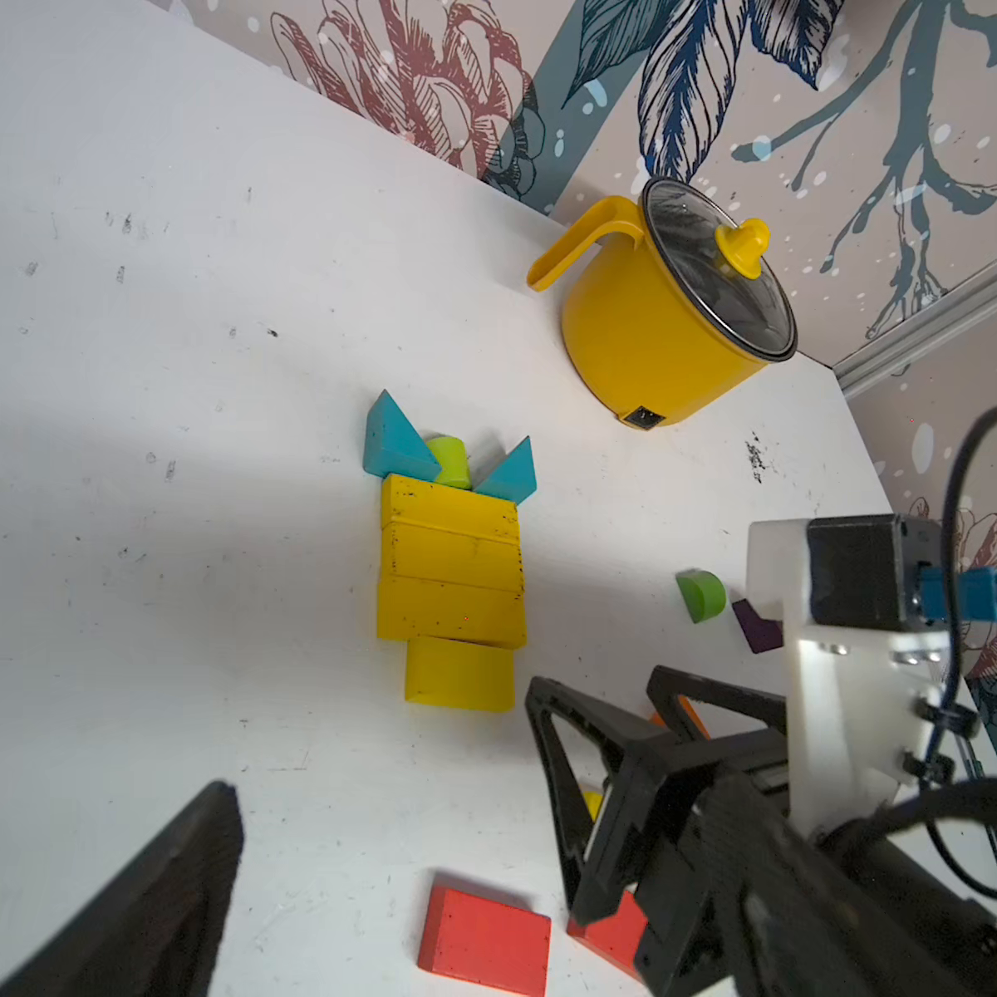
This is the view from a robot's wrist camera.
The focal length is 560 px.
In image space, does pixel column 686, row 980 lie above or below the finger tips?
Below.
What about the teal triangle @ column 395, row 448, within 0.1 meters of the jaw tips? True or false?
False.
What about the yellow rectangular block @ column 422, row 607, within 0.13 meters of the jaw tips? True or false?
False.
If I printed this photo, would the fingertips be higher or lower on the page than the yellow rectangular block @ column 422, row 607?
Lower.
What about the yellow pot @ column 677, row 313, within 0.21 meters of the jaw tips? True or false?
False.
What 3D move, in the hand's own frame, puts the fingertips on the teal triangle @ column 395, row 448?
Left by 0.044 meters; down by 0.039 meters; forward by 0.237 meters.
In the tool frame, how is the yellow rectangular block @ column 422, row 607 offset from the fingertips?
Left by 0.027 meters; down by 0.106 meters; forward by 0.184 meters.
